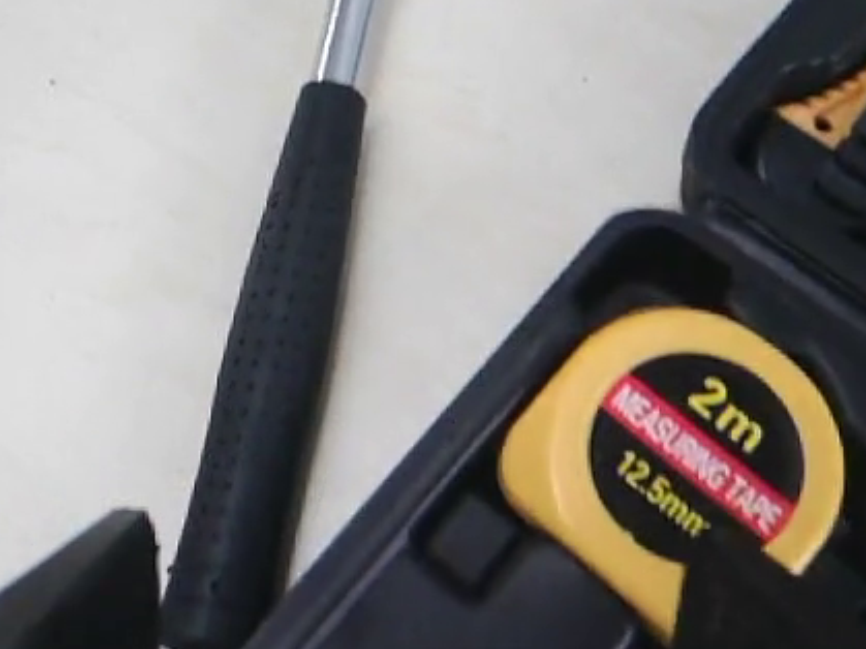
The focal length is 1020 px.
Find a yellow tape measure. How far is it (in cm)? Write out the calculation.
Location: (674, 445)
Edge pixels: (569, 362), (804, 568)
Apparent size = √((804 − 569)² + (568 − 362)²) = 313 px
Physical size ≈ 5.6 cm
Distance from the camera = focal length × physical size / apparent size = 1020 × 5.6 / 313 = 18.2 cm
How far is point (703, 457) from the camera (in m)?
0.194
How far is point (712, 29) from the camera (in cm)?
25.6
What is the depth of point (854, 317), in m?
0.206
